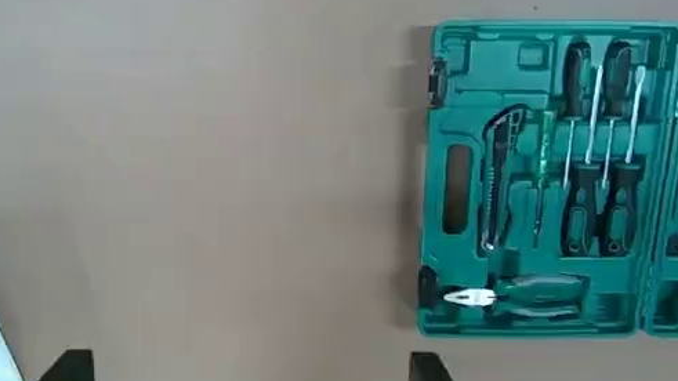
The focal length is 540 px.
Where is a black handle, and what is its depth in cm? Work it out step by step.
Pixel: (580, 210)
Edges: (576, 256), (586, 165)
Size in pixels = sqrt((586 - 576)^2 + (256 - 165)^2) = 92 px
Actual size: about 10.4 cm
Distance = focal length * actual size / size in pixels = 540 * 10.4 / 92 = 61.0 cm
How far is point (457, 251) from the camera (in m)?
0.603
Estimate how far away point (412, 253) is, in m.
0.634
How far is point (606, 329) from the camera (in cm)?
62.0
